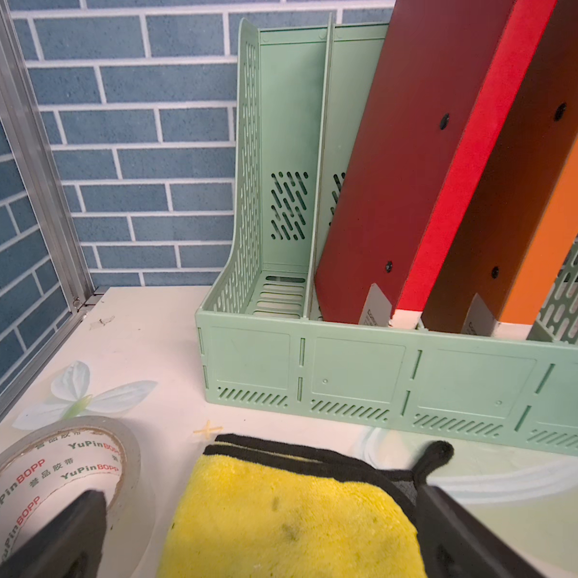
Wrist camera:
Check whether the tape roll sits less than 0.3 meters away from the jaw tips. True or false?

True

